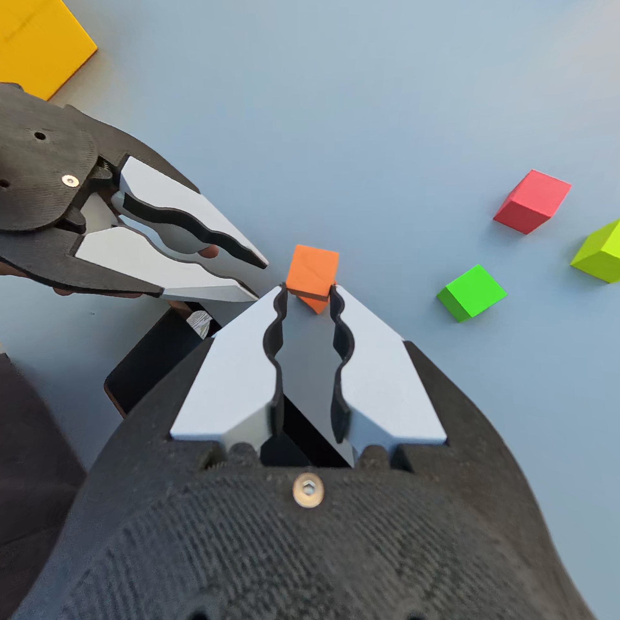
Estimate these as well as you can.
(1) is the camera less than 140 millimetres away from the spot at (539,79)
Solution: No
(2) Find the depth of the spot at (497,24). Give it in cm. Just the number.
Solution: 22.0
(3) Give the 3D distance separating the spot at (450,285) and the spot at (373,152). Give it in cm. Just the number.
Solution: 13.6
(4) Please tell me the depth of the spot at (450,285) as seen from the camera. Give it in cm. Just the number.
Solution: 16.8
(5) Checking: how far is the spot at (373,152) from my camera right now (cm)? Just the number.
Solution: 22.3
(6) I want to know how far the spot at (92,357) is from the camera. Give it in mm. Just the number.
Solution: 243
